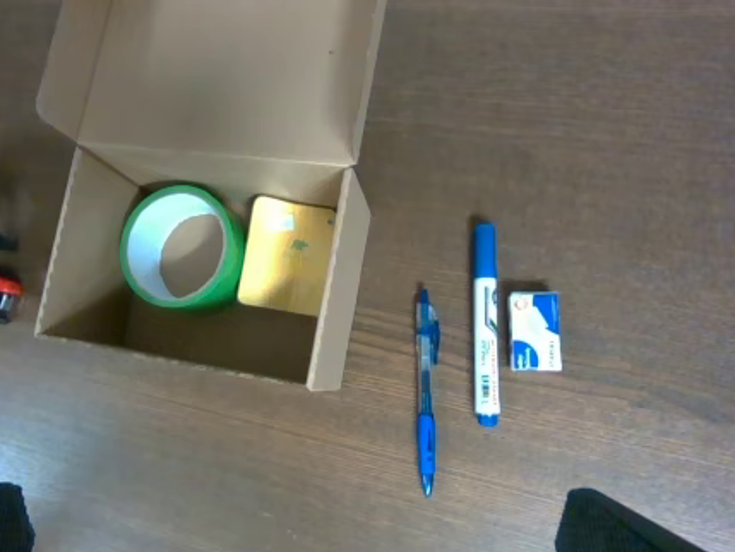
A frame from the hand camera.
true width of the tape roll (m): 0.094
